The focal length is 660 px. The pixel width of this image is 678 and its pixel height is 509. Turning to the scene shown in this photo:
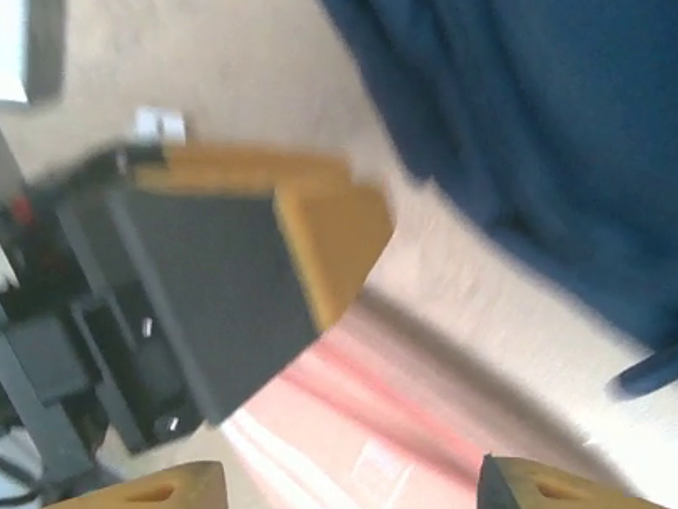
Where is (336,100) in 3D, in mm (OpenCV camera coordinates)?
(-1, -70, 301)

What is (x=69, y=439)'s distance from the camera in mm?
151

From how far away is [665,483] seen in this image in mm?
213

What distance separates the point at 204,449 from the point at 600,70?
1.001 feet

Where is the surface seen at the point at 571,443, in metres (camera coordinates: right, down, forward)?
(0.083, 0.067, 0.233)

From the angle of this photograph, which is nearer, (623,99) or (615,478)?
(623,99)

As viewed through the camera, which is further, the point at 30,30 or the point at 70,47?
the point at 70,47

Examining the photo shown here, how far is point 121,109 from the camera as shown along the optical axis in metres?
0.422

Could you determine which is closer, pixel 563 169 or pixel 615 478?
pixel 563 169

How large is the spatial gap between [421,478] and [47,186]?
0.173 metres

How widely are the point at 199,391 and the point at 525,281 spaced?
0.139m

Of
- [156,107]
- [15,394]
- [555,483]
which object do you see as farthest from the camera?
[156,107]

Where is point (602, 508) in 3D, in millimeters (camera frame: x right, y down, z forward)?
(30, 29, 75)

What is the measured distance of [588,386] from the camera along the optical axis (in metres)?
0.229

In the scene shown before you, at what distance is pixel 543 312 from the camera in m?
0.239

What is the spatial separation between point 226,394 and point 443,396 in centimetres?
11.7

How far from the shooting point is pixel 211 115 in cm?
36.1

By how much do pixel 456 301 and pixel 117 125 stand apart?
0.884 ft

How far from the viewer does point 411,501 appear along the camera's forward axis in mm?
262

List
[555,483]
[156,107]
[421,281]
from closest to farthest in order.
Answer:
[555,483], [421,281], [156,107]

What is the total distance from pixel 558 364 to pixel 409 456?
0.069m

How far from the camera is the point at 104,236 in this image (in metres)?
0.143

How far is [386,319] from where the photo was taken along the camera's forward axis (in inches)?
11.04
